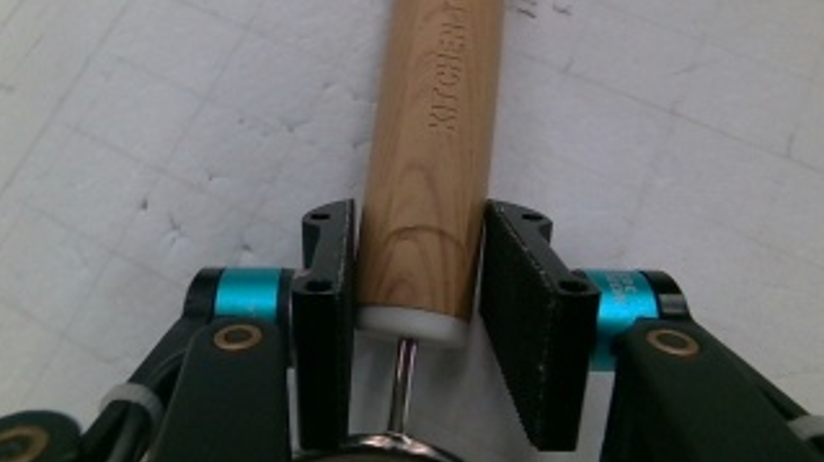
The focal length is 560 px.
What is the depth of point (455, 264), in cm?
8.6
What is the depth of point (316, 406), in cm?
7.4
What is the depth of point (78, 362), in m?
0.112
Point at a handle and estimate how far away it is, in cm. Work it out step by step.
Location: (440, 107)
Opposite edges: (376, 116), (491, 131)
Apparent size = sqrt((491 - 376)^2 + (131 - 116)^2) = 116 px
Real size: about 2.0 cm
Distance from the camera = focal length * real size / apparent size = 560 * 2.0 / 116 = 9.7 cm
